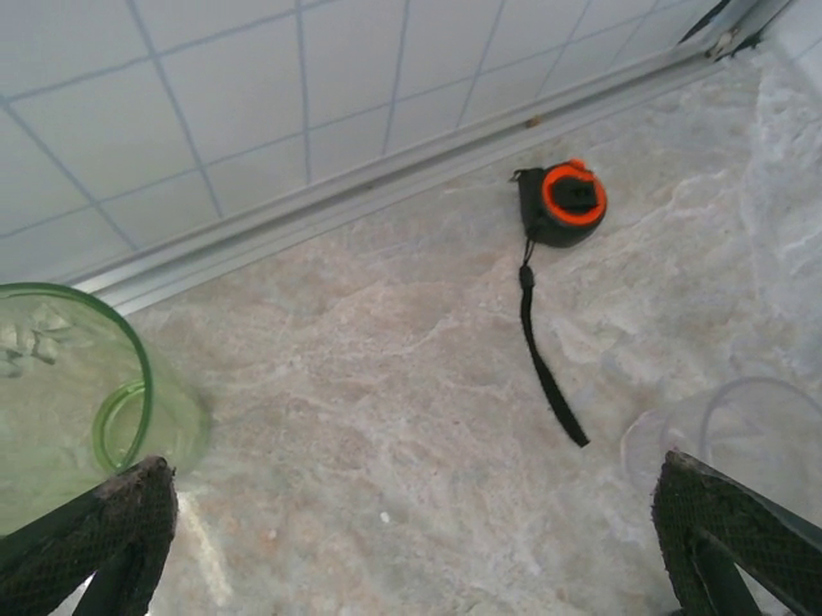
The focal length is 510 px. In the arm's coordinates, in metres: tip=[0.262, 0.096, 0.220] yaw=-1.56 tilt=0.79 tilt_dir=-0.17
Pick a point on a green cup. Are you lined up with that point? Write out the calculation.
Green cup: pixel (64, 398)
Spot straight below the gripper: (351, 469)
Error right in the picture ≈ -0.161 m
Error up in the picture ≈ 0.038 m
Picture right, in the arm's axes = (cos(yaw), sin(yaw)) = (cos(-1.56), sin(-1.56)) = (0.011, -1.000)
Picture up, in the arm's axes = (-sin(yaw), cos(yaw)) = (1.000, 0.011)
Move = error right · picture right + error up · picture up = -0.161 · (0.011, -1.000) + 0.038 · (1.000, 0.011) = (0.036, 0.161) m
New position = tip + move = (0.262, 0.096) + (0.036, 0.161) = (0.298, 0.257) m
Length of the move = √(0.036² + 0.161²) = 0.165 m
Lined up (within 0.02 m)? 0.165 ≥ 0.02, so no
